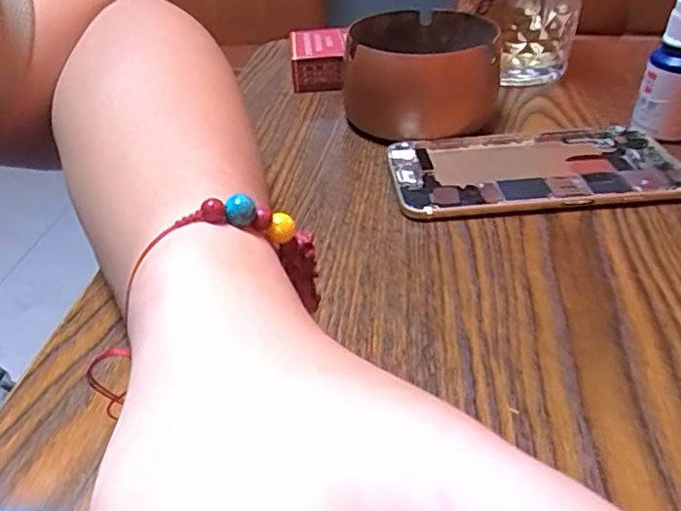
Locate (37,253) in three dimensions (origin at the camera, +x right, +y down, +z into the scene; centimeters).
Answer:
(-76.9, -0.7, 147.3)

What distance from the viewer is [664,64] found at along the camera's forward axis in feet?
0.952

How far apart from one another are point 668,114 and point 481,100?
0.097 meters

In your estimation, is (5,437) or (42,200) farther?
(42,200)

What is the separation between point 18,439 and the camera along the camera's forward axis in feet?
0.585

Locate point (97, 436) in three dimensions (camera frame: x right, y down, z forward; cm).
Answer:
(-7.3, 5.4, 17.7)

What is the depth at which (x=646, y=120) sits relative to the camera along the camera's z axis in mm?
308

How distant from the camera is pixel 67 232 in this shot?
1474 millimetres

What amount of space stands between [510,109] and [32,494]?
1.003 ft

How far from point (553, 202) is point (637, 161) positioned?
0.061 metres

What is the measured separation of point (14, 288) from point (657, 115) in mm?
1500

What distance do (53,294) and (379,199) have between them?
1.389m

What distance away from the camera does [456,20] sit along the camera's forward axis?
34.7cm

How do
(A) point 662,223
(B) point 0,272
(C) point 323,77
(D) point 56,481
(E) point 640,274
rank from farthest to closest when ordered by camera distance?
(B) point 0,272 > (C) point 323,77 > (A) point 662,223 > (E) point 640,274 > (D) point 56,481

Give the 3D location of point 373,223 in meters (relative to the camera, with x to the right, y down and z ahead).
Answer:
(0.015, -0.014, 0.260)

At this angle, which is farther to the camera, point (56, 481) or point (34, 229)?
point (34, 229)

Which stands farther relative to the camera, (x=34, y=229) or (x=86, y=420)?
(x=34, y=229)

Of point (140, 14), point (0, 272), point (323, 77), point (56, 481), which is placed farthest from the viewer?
point (0, 272)

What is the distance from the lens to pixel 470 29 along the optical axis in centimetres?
34.5

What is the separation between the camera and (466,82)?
12.62 inches

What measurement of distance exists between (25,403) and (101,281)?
0.188ft

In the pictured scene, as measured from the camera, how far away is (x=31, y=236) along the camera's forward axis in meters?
1.492

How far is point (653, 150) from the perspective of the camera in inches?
11.60
